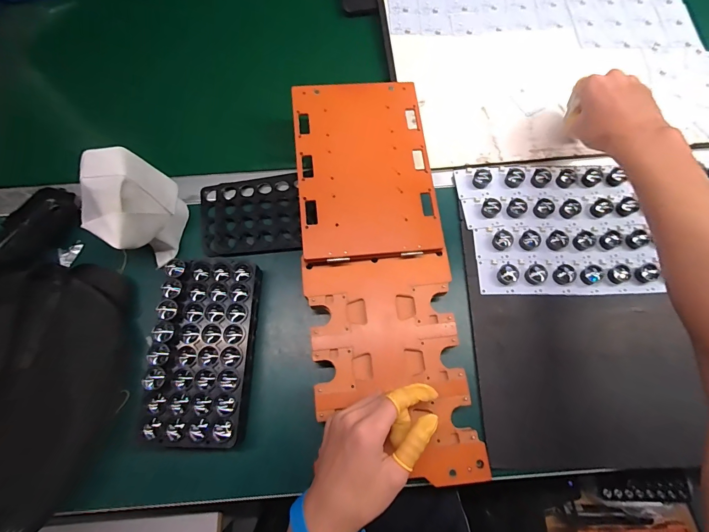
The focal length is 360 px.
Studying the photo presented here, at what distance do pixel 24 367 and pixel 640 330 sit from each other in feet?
2.229

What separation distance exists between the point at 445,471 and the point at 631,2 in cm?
74.2

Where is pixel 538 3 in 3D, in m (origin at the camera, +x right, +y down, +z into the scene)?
(0.292, -0.416, 0.566)

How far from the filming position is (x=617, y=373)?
0.415 meters

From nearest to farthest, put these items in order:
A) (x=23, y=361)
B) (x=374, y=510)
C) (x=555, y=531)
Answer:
(x=374, y=510)
(x=23, y=361)
(x=555, y=531)

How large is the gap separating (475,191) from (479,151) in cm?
6.5

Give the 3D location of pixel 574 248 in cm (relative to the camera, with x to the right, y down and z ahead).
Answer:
(27.2, -2.1, 44.1)

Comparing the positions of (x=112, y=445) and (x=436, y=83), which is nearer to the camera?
(x=112, y=445)

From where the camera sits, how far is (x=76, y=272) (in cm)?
41.4

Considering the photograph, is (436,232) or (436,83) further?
(436,83)

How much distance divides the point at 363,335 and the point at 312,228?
13.2 centimetres

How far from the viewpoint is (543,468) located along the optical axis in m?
0.372

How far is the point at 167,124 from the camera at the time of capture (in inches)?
40.20

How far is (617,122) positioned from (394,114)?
23.8 centimetres

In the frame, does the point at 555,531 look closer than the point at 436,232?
No

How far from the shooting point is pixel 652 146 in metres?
0.339

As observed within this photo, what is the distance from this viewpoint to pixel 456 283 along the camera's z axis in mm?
436

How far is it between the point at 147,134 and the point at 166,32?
0.268 meters

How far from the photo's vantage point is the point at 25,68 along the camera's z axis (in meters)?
0.648

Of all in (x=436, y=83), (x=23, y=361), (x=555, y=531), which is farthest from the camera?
(x=555, y=531)

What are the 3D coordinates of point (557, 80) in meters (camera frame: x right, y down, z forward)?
(0.296, -0.270, 0.519)

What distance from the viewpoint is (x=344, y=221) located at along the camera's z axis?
1.335 ft

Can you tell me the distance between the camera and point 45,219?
450 millimetres
